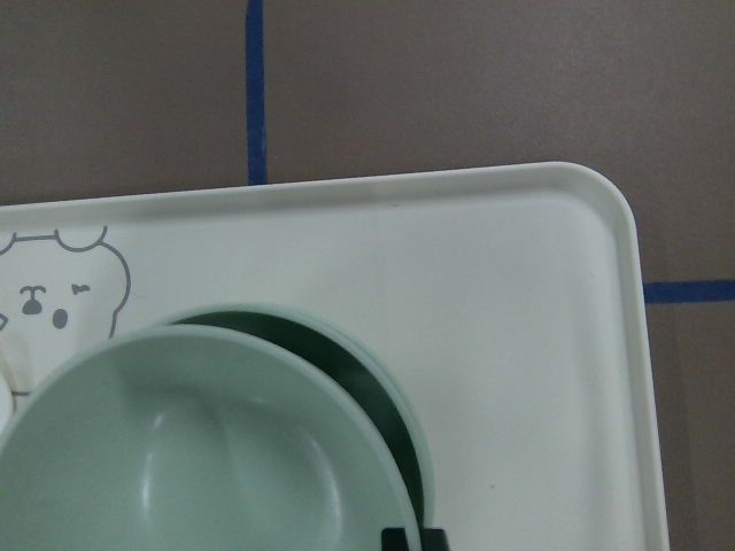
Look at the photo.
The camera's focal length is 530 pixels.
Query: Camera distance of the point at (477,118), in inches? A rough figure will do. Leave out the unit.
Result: 10
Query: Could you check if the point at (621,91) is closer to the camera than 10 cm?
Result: No.
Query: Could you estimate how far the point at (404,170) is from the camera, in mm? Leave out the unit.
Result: 268
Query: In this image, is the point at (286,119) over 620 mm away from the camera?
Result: No.
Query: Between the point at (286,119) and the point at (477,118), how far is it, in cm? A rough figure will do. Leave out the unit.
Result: 10
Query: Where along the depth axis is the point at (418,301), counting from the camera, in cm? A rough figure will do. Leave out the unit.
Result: 26
